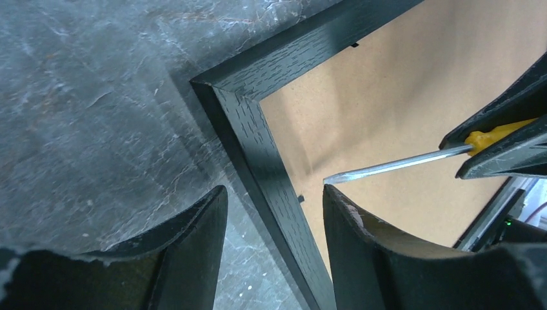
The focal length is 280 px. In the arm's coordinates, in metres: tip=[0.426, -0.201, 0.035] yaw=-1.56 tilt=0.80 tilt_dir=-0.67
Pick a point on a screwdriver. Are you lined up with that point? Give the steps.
Screwdriver: at (479, 140)
Where the gripper would land if it went straight down: (274, 190)
Gap right in the image ≈ 0.110 m
Gap up in the image ≈ 0.023 m
Image right, in the arm's axes = (cos(yaw), sin(yaw)) = (cos(-1.56), sin(-1.56)) = (0.011, -1.000)
Image up, in the arm's axes = (-sin(yaw), cos(yaw)) = (1.000, 0.011)
Move = gap right × image right + gap up × image up = 0.110 × (0.011, -1.000) + 0.023 × (1.000, 0.011) = (0.024, -0.110) m
Goal = tip + move = (0.426, -0.201) + (0.024, -0.110) = (0.450, -0.311) m
Length of the move = √(0.024² + (-0.110)²) = 0.113 m
Lined up (within 0.02 m)? 0.113 ≥ 0.02, so no
